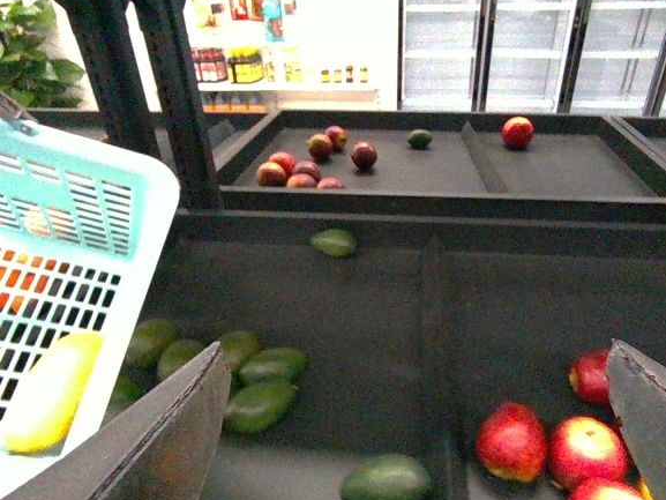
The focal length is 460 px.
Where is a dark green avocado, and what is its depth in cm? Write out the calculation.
Pixel: (386, 484)
Edge pixels: (341, 499), (430, 475)
Apparent size = sqrt((430 - 341)^2 + (499 - 475)^2) = 92 px
Physical size: about 9.9 cm
Distance from the camera = focal length * physical size / apparent size = 460 * 9.9 / 92 = 49.5 cm
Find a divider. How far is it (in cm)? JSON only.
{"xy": [433, 351], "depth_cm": 68.5}
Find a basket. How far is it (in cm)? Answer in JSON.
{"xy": [104, 234], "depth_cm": 48.6}
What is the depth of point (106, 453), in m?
0.07
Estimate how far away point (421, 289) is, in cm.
82.2
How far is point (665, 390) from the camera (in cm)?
8.2
